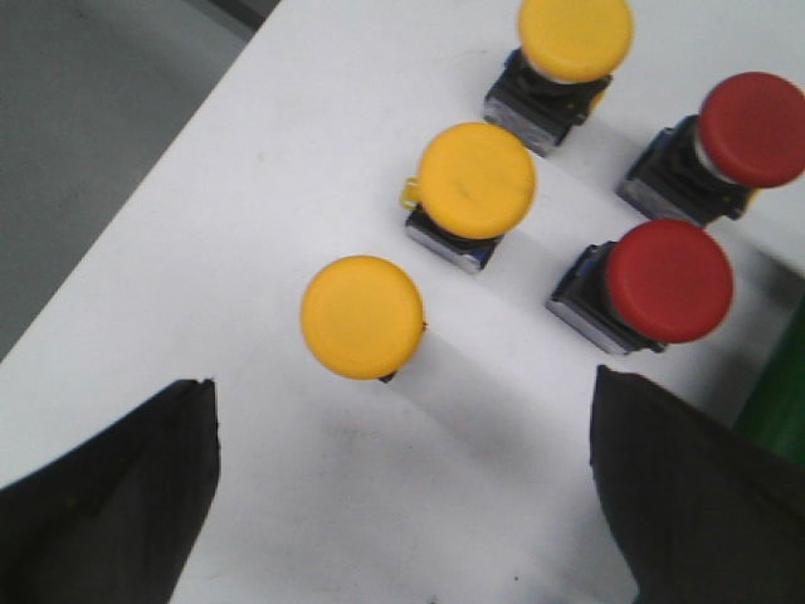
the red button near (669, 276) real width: 1.5 inches
